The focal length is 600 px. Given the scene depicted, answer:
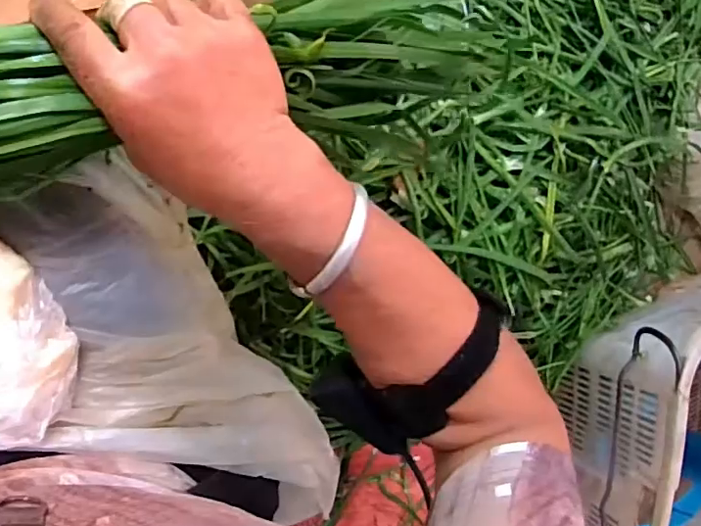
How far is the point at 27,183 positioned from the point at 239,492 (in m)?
0.25

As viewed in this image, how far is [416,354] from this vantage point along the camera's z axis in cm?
29.4

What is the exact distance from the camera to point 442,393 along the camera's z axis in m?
0.30

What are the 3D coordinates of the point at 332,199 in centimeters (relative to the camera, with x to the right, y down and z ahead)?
(-0.8, -2.8, 26.9)

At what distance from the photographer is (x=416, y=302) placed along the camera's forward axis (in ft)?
0.94

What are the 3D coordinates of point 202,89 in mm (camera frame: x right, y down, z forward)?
(-59, -72, 235)

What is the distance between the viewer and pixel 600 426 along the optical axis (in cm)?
81.4

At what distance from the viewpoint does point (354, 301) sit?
285mm

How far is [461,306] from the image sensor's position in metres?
0.30

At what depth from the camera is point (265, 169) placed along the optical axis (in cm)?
25.4

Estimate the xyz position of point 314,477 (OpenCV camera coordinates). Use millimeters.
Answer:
(-19, 169, 458)

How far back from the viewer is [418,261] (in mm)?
292

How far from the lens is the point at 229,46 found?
0.25m
